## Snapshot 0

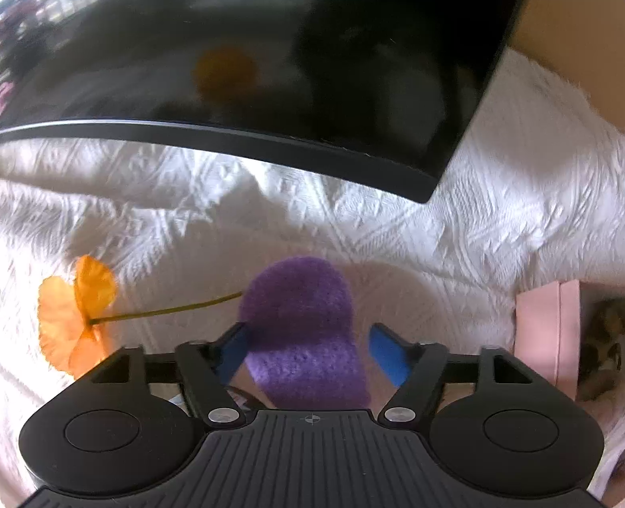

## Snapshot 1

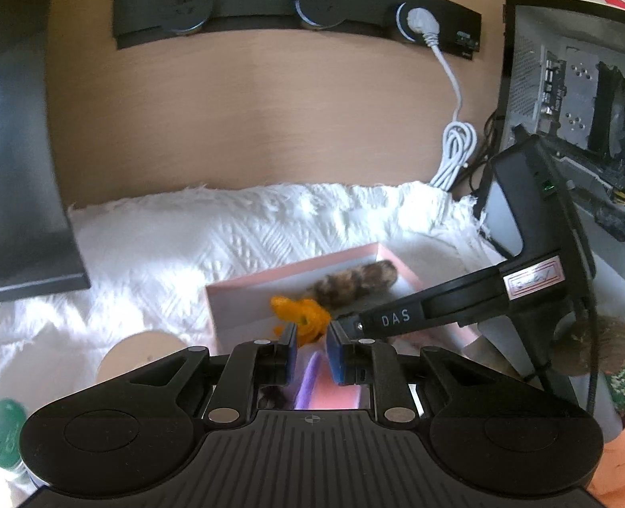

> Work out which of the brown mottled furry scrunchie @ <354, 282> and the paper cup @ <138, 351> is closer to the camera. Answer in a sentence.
That's the paper cup.
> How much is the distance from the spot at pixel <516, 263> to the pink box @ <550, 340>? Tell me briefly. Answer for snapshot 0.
Straight line: 6.4 centimeters.
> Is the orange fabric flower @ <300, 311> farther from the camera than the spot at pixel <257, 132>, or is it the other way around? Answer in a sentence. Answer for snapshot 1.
It would be the spot at pixel <257, 132>.
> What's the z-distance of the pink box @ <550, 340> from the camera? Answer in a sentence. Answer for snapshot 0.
Its depth is about 13.7 centimeters.
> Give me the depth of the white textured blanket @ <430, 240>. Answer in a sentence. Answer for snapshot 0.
I'd estimate 18.3 centimeters.
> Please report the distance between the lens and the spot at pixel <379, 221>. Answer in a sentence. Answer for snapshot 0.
It's 18.3 centimeters away.
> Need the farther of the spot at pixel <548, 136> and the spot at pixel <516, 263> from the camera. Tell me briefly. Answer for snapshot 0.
The spot at pixel <516, 263>, by depth.
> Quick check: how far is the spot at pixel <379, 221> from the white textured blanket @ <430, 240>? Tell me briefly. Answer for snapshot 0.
3.7 centimeters
